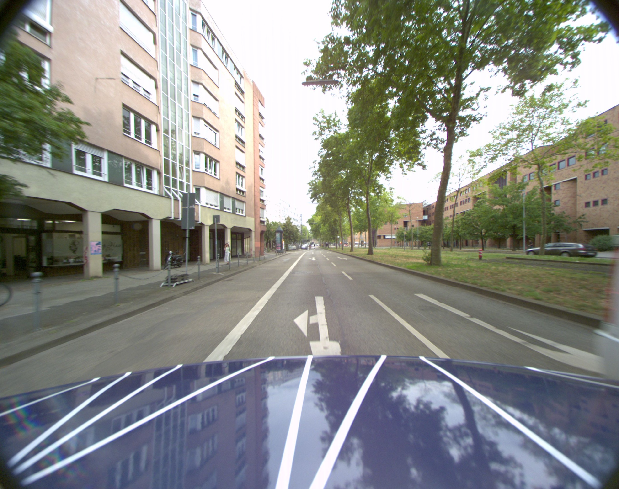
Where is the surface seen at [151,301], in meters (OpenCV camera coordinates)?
(-4.82, 1.64, 6.59)

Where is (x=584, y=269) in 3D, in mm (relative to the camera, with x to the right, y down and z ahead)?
(13583, 1124, 10788)

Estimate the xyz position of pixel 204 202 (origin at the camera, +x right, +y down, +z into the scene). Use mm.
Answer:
(-8499, -3540, 17410)

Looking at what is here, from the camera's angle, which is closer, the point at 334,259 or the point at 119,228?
the point at 119,228

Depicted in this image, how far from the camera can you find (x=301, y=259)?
24060mm

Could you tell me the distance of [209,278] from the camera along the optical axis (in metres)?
10.7

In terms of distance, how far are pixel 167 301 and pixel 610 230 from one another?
53.8 metres

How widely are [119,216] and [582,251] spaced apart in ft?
107

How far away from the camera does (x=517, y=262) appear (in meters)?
14.5

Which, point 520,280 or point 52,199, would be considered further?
point 52,199

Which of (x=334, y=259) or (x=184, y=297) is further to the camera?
(x=334, y=259)

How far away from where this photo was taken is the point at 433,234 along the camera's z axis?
1127 centimetres

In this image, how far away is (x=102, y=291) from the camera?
7969 millimetres

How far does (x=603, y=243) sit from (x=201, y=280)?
46112 mm

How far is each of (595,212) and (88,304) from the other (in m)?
57.2

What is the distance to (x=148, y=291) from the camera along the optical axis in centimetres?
789

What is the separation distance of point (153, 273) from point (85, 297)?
587 centimetres

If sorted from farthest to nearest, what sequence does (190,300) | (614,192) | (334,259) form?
(614,192) > (334,259) > (190,300)

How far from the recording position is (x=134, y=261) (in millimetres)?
14170

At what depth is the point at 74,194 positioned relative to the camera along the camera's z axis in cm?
925

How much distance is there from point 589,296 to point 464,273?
4112mm

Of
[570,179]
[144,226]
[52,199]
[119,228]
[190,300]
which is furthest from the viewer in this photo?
[570,179]

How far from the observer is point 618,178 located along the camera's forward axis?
30378 millimetres
